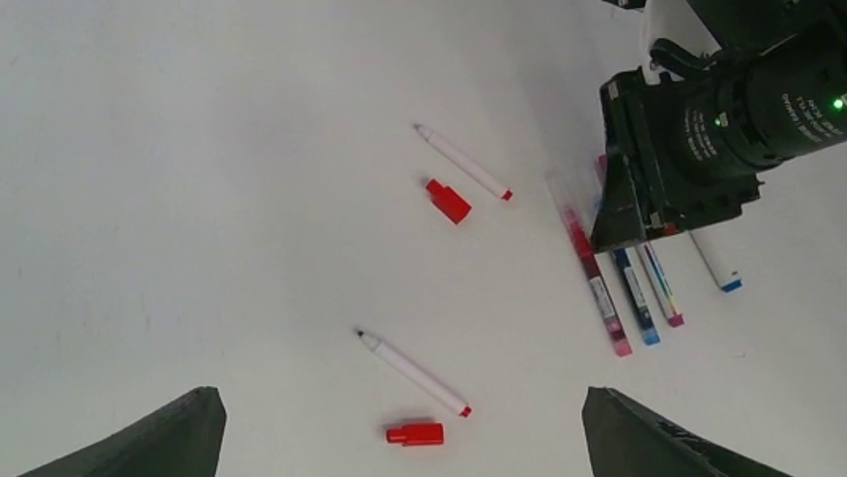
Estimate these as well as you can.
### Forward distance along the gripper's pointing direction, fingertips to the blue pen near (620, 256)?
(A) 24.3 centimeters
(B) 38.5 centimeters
A

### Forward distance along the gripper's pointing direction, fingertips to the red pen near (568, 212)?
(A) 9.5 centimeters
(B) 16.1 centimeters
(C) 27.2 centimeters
C

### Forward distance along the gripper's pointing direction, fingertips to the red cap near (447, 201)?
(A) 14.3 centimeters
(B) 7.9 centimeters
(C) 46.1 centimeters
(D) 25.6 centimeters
D

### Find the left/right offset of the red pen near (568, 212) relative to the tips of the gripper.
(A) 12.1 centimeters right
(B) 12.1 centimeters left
A

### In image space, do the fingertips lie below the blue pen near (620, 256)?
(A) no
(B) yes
B

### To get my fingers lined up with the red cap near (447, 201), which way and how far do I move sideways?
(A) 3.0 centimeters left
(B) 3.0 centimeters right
B

